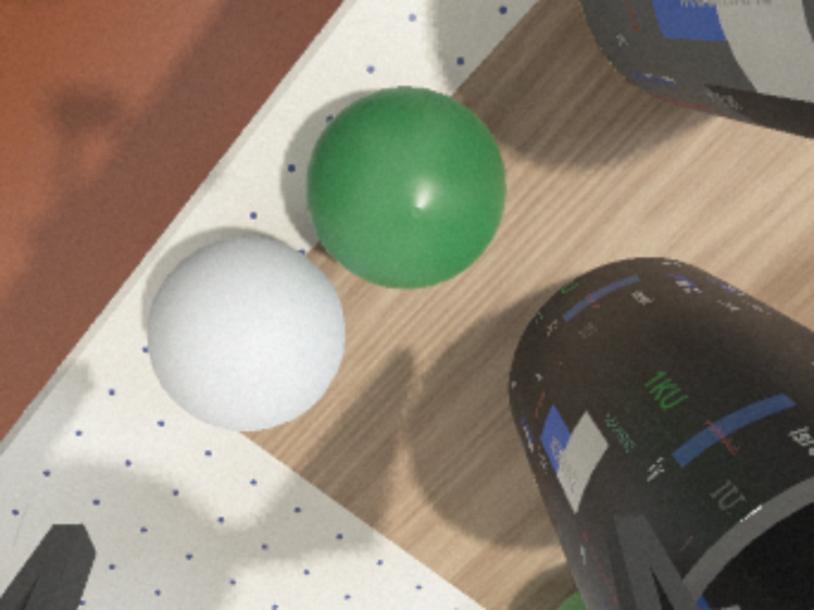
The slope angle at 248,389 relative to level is 11°.
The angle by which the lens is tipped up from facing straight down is 21°.
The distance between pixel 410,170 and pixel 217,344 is 1.8 in.
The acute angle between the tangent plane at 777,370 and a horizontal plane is 89°.
